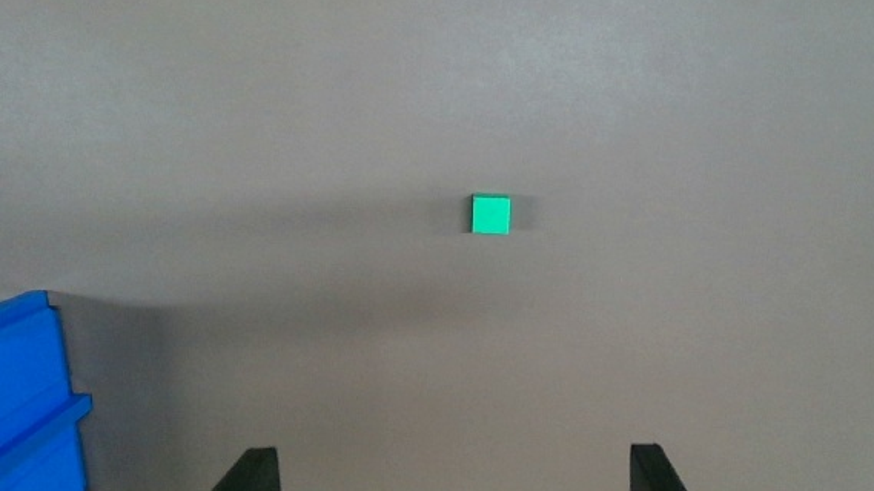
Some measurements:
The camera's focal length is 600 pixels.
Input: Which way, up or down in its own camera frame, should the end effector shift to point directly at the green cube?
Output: Up, toward the green cube.
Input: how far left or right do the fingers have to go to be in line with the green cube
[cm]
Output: For the green cube: 0.9 cm to the right.
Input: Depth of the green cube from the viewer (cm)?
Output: The green cube sits about 57.0 cm away.
